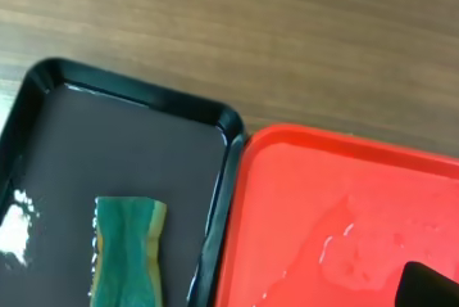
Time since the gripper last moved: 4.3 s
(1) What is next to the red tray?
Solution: A black tray
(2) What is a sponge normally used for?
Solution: A sponge is normally used for wiping and cleaning surfaces or dishes.
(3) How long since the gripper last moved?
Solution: The gripper last moved 4.3 s ago.
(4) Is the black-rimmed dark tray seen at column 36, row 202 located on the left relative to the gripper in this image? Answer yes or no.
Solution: Yes.
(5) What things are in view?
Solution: A black tray, a red tray, a green and yellow sponge, a wooden surface and part of a dark object at the edge are in view.
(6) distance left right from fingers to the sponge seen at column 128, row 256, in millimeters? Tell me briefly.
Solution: 47 mm left or so.
